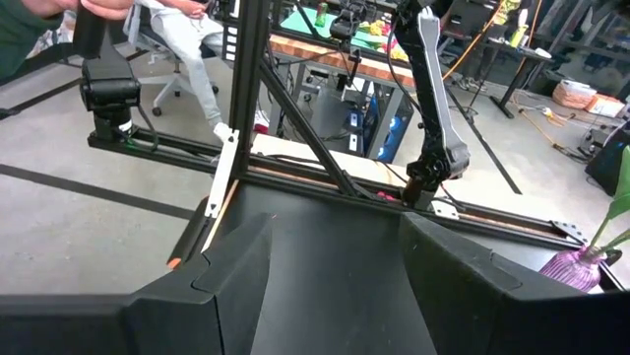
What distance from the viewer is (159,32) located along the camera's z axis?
2074 mm

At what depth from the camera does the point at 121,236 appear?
4.660ft

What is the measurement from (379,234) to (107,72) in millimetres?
546

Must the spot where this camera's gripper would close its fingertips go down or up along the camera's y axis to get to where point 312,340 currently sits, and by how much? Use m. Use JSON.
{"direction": "down", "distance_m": 0.187}

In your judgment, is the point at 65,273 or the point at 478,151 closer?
the point at 65,273

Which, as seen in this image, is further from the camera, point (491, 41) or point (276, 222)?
point (491, 41)

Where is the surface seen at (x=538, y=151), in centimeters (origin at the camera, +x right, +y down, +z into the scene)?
(239.0, -25.1, 336.6)

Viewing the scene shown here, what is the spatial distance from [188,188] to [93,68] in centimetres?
131.2

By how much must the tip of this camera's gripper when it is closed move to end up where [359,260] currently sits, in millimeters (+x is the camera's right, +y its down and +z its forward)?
(65, 121, 415)

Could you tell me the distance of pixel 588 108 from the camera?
15.219 feet

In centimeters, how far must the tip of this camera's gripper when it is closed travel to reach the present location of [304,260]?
40.8

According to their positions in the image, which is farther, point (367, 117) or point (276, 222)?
point (367, 117)

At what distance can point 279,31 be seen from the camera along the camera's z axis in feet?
5.132

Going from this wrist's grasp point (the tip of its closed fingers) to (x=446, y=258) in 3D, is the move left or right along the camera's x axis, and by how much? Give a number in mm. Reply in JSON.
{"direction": "right", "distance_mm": 22}

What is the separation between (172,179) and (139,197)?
213 mm

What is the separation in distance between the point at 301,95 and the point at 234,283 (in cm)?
288.1

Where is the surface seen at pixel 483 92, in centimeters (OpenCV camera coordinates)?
(239.4, -116.2, 447.7)

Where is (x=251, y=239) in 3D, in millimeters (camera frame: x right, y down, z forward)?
(-16, 17, 83)

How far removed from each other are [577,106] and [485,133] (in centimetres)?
243.0

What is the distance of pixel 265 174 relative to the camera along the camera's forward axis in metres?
0.635

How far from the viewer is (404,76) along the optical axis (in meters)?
1.521

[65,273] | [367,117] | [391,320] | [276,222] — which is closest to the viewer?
[391,320]

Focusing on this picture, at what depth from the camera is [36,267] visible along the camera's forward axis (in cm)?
121.2

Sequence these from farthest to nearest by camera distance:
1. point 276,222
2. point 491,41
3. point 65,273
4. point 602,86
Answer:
point 602,86
point 491,41
point 65,273
point 276,222

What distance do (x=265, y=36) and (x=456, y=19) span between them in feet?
12.241

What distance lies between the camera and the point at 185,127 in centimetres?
225.7

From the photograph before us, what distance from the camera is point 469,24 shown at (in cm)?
346.9
